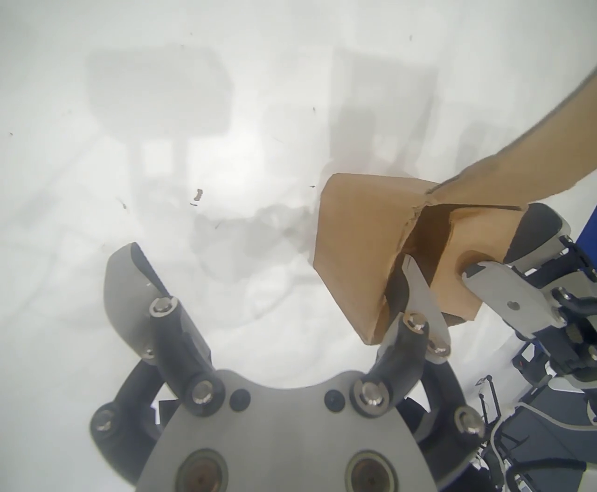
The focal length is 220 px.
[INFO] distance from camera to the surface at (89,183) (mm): 122
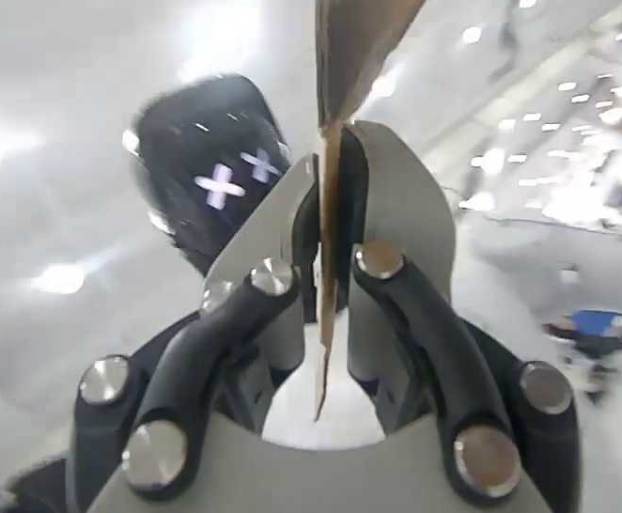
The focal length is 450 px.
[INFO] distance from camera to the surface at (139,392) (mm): 76
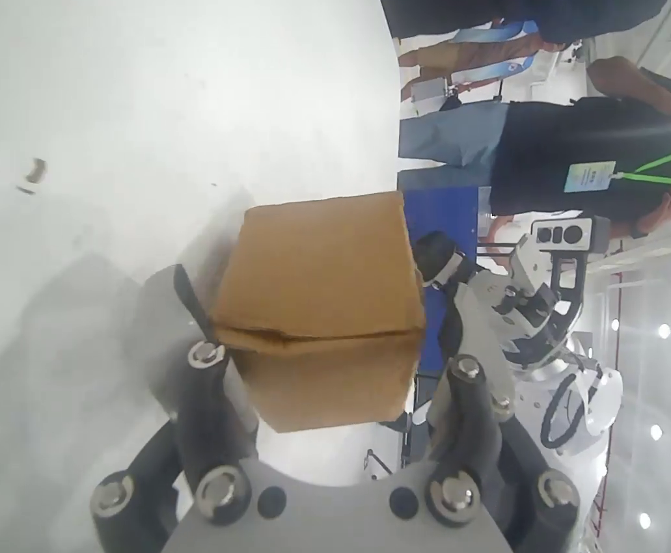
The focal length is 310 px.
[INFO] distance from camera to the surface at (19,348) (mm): 87
